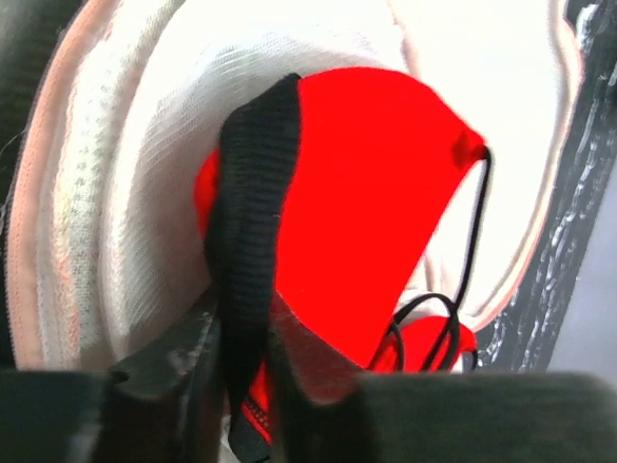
**What's the depth of the point at (69,73) in this frame (cm)? Roughly is fine.**
8

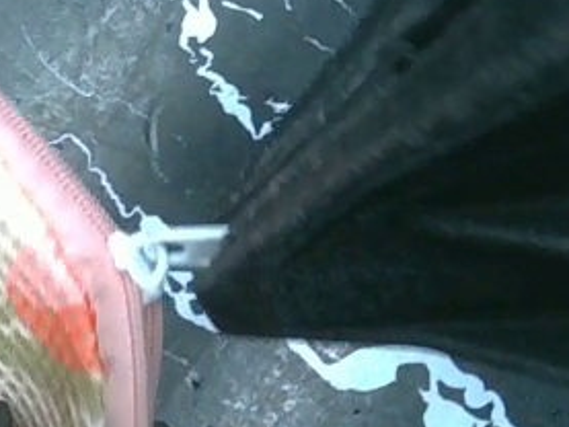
**What's the depth of the point at (450,23) in this frame (cm)? Roughly is fine.**
9

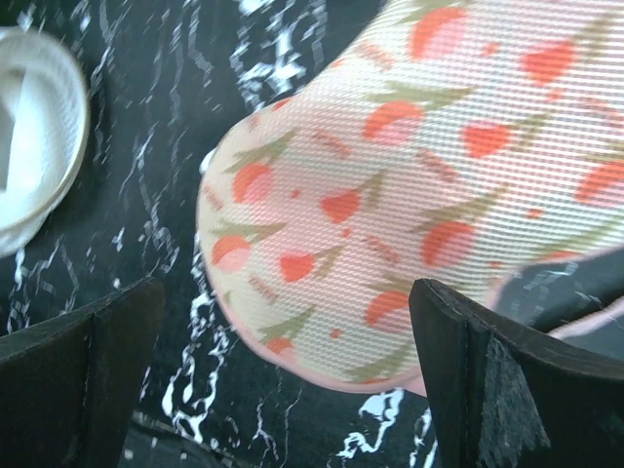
**What's the depth of the point at (153,370) in this frame (cm)? Roughly is fine.**
32

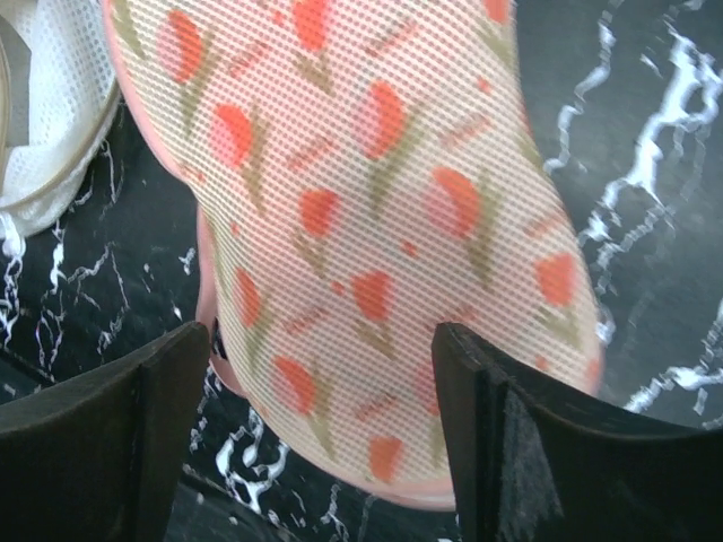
**What's the depth of the point at (638,55) in this frame (cm)? Roughly is fine.**
21

